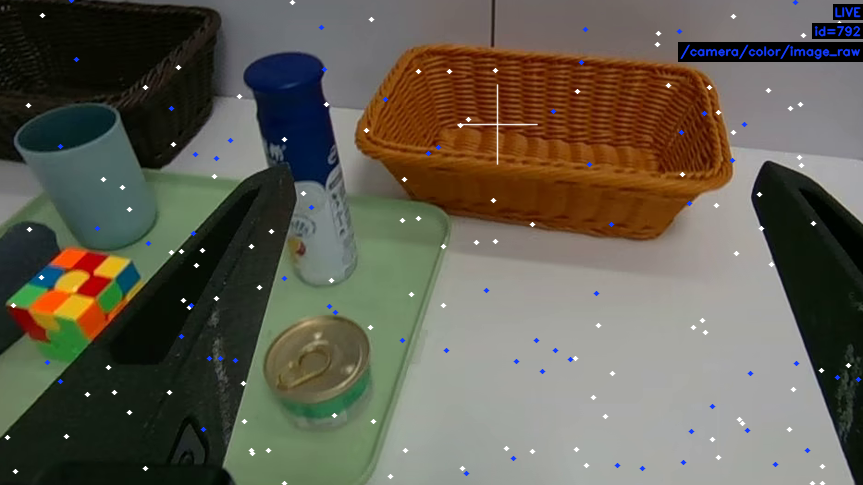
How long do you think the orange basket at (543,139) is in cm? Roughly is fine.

29 centimeters

